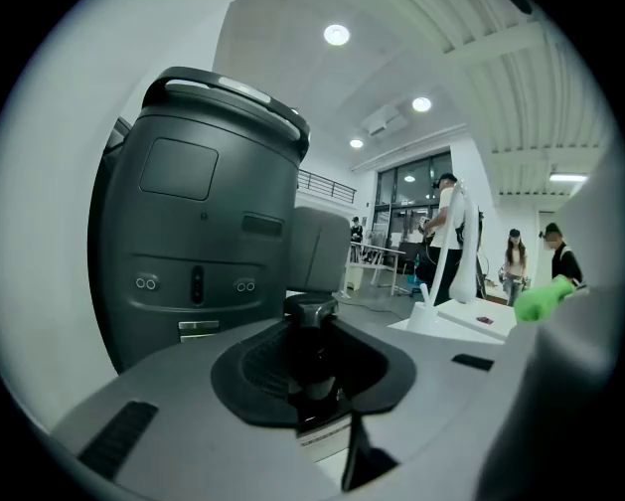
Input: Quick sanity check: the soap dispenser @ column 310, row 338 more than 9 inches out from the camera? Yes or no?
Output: No
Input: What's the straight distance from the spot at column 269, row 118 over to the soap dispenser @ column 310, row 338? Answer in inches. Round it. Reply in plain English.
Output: Approximately 18 inches.
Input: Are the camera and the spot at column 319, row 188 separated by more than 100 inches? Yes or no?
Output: Yes
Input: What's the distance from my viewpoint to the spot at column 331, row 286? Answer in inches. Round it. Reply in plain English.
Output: It's about 31 inches away.
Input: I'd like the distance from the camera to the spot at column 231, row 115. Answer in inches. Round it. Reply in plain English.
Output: The depth is 10 inches.
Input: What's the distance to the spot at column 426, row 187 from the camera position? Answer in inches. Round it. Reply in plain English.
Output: Approximately 155 inches.
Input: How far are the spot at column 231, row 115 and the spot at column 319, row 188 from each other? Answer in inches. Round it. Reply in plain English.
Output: It comes to 229 inches.
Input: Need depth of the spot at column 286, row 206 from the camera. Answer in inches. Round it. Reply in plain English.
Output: The spot at column 286, row 206 sits about 17 inches away.
